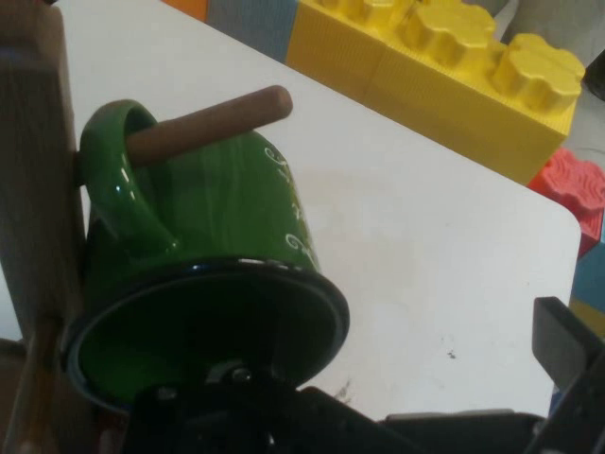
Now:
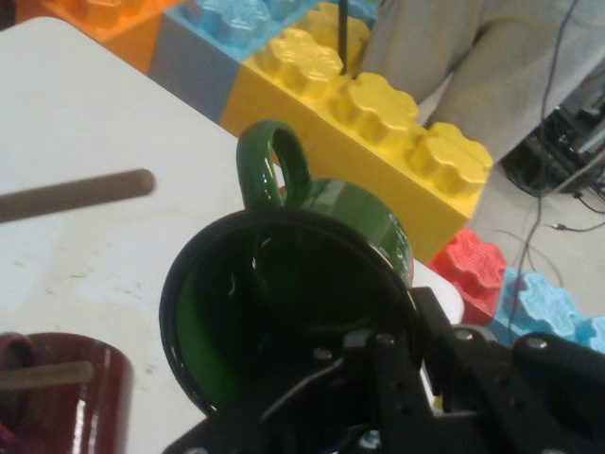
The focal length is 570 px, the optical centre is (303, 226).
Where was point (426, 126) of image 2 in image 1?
[505, 40]
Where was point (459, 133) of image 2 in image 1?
[544, 43]
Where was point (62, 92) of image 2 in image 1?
[127, 52]
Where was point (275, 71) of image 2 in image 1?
[335, 4]
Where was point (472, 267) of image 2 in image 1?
[571, 189]
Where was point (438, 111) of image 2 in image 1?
[516, 21]
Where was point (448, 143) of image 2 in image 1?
[533, 55]
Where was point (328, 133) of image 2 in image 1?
[399, 63]
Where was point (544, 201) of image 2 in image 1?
out of view
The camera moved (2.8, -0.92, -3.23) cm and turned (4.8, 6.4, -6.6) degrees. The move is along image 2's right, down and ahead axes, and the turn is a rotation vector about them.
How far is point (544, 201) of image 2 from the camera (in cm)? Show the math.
Match in image 1: out of view, so can't triangulate
Depth by eye ≈ 201.2 cm
